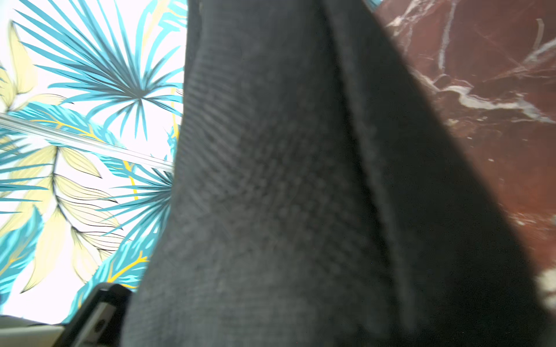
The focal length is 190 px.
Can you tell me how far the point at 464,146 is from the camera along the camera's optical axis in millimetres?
238

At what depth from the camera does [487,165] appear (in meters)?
0.215

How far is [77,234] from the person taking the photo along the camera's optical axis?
639 mm

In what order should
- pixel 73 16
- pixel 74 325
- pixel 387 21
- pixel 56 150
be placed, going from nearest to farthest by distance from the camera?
pixel 74 325
pixel 387 21
pixel 73 16
pixel 56 150

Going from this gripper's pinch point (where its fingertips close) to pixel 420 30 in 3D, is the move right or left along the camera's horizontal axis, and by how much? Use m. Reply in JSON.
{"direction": "right", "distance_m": 0.249}

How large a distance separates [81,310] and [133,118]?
0.759m

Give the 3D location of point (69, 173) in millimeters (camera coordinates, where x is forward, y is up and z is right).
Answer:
(707, -8, -741)

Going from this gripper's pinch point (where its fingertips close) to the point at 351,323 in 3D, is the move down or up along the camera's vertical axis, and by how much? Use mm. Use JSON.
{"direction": "up", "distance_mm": 16}

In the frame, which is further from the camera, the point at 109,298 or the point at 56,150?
the point at 56,150

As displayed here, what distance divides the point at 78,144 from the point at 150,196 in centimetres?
31.2

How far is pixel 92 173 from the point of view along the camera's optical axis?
2.442 ft

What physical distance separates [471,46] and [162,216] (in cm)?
95.8

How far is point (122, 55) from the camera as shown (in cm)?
54.7

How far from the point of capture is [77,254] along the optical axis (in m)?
0.618

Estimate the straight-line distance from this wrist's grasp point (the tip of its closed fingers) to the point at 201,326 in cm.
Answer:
4.3

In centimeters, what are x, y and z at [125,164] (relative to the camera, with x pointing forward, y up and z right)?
(82.0, 2.4, -62.1)

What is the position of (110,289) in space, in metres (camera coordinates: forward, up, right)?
(0.122, -0.069, -0.102)

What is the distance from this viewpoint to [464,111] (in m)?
0.247

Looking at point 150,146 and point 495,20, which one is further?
point 150,146

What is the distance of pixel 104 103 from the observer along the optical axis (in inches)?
25.93

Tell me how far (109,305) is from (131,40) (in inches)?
24.89

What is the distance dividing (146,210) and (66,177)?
0.278m

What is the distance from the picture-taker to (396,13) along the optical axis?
0.385 meters

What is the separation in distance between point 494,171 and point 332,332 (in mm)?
278

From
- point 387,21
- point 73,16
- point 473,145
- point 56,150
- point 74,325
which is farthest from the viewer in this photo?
point 56,150

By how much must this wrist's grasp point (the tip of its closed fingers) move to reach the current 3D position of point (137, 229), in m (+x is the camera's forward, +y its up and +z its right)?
(0.640, -0.155, -0.510)

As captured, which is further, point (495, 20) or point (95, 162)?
point (95, 162)
